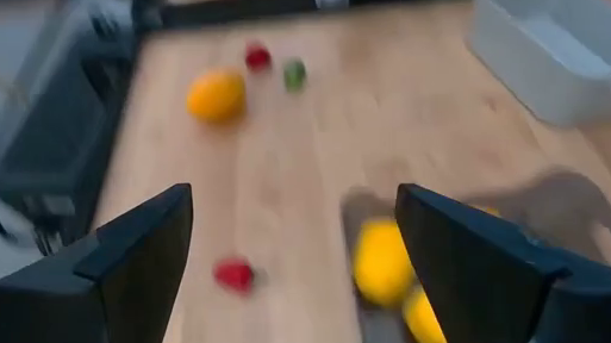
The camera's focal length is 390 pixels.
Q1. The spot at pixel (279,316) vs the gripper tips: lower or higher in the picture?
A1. lower

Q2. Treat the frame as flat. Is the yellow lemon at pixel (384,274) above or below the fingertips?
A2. below

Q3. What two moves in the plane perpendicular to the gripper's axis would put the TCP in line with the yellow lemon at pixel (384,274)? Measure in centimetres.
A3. 8.6 cm to the right; 14.8 cm down

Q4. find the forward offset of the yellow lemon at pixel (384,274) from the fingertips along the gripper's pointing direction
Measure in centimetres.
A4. 15.4 cm

